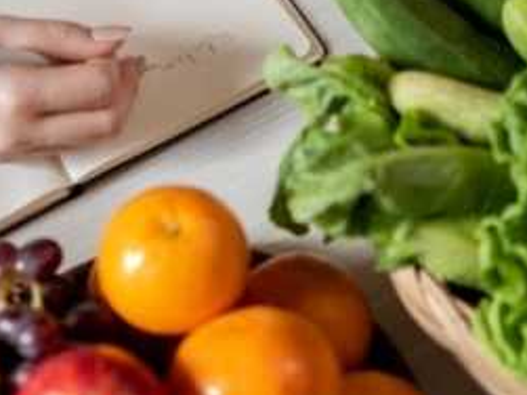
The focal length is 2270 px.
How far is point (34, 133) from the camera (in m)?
1.09
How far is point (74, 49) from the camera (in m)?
1.10
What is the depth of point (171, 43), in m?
1.13
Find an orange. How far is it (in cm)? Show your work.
Position in the image: (173, 259)
Endpoints: (103, 295), (240, 225)
Size in the image = √((240 − 103)² + (295 − 225)²) = 154 px
Actual size ≈ 6.4 cm
Distance from the camera = focal length × actual size ÷ size in the image = 2270 × 6.4 ÷ 154 = 94.3 cm
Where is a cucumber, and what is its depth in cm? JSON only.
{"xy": [408, 17], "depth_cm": 96.6}
